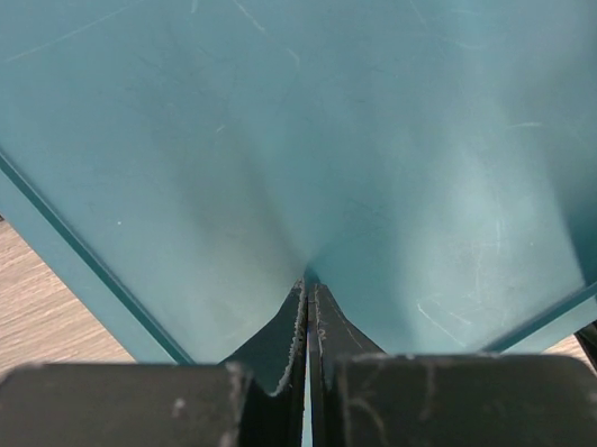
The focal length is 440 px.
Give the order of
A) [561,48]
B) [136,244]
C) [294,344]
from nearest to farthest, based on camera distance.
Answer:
1. [294,344]
2. [561,48]
3. [136,244]

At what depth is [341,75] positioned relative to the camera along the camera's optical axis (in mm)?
134

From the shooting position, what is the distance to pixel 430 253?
14.1cm

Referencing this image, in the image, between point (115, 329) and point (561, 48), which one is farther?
point (115, 329)

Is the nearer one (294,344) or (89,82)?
(294,344)

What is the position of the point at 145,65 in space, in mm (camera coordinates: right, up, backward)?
(-47, 48, -138)

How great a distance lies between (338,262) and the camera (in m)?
0.145

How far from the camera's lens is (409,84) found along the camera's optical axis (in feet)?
0.435

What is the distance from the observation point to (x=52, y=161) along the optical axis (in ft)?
0.481

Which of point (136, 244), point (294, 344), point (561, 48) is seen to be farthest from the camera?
point (136, 244)

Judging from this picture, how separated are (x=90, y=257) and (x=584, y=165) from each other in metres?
0.163

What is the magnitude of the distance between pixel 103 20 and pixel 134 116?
0.029m

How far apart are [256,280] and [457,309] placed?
6.8 centimetres

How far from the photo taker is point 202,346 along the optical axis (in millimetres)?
158

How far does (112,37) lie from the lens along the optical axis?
138mm

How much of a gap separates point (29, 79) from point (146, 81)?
0.037 m

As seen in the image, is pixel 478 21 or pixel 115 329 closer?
pixel 478 21

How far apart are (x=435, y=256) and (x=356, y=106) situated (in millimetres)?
54

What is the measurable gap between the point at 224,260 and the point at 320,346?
0.220 ft

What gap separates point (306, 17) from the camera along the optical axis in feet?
0.430

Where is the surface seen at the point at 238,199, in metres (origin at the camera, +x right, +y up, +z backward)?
(-0.019, 0.008, -0.144)

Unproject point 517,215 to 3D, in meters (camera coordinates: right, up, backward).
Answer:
(0.069, 0.003, -0.136)

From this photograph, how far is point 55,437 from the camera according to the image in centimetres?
3.0
